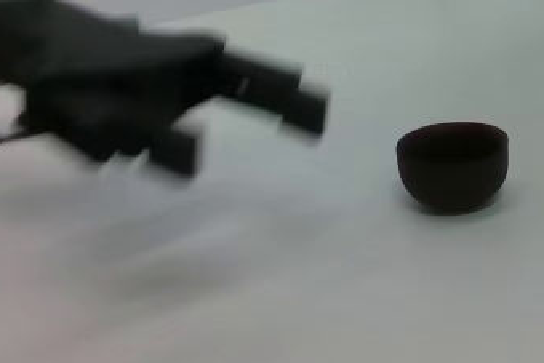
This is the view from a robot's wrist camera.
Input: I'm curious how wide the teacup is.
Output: Approximately 49mm
